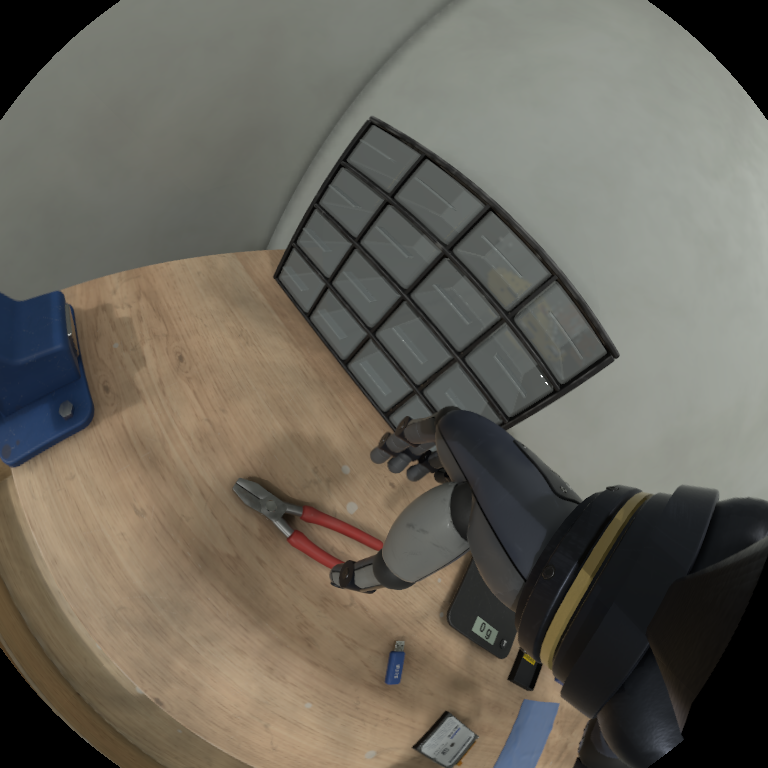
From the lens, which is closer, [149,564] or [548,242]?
[149,564]

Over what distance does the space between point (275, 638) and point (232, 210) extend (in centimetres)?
73.5

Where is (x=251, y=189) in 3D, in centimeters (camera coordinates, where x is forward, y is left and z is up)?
(46.6, 29.2, 42.8)

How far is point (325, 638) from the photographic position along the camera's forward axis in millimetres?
190

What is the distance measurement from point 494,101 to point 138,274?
2.046ft

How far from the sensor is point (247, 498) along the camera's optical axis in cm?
22.3

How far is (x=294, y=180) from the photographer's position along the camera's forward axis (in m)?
0.524

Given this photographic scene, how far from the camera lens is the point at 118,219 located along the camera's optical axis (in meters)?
0.277

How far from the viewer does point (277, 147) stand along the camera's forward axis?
0.407 metres

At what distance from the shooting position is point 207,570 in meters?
0.172

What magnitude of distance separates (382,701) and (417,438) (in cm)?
31.1

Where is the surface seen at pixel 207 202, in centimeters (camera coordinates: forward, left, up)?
(41.3, 36.4, 37.5)

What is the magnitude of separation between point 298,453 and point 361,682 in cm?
27.3

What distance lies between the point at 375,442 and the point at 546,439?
1.091 ft

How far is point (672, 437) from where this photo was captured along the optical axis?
0.310m

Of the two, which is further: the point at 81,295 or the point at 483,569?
the point at 81,295

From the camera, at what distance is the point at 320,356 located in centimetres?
39.6

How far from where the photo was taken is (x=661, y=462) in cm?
33.2

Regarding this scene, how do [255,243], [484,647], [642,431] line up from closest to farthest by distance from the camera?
[484,647] < [642,431] < [255,243]

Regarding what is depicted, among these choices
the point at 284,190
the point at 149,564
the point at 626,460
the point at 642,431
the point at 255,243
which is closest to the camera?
the point at 149,564

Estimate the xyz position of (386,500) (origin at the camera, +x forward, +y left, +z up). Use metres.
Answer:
(0.329, -0.003, -0.145)

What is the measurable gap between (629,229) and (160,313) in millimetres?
669

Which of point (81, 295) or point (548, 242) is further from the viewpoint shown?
point (548, 242)
